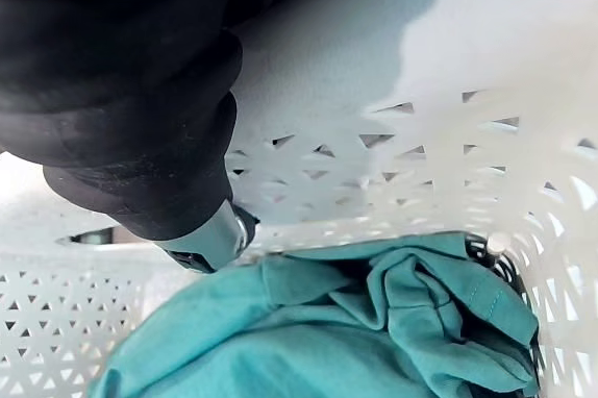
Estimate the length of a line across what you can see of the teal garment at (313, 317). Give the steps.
Real size ≈ 21.3 cm
Edge pixels: (148, 317), (536, 317)
Apparent size = 536 - 148 = 388 px
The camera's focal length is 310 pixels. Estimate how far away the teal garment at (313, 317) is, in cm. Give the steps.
Distance from the camera = focal length * real size / apparent size = 310 * 21.3 / 388 = 17.0 cm
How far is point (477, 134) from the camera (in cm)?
8.6
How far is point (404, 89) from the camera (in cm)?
7.1
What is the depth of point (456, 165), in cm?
10.0
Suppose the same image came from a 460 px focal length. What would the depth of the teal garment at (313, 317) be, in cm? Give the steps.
Distance from the camera = focal length * real size / apparent size = 460 * 21.3 / 388 = 25.3 cm
